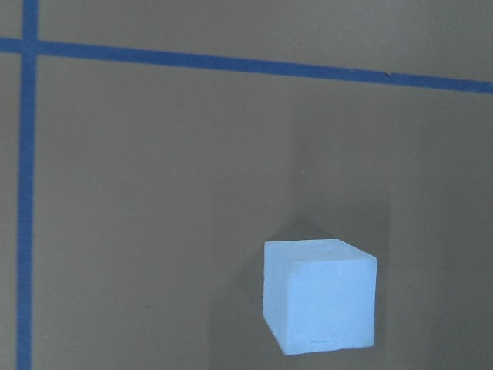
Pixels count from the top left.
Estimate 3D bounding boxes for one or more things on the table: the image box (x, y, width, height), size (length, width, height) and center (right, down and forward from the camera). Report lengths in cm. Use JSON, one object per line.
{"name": "light blue cube", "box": [263, 239, 114, 116], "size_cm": [6.3, 6.2, 6.7], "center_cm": [4.8, 7.4, 26.1]}

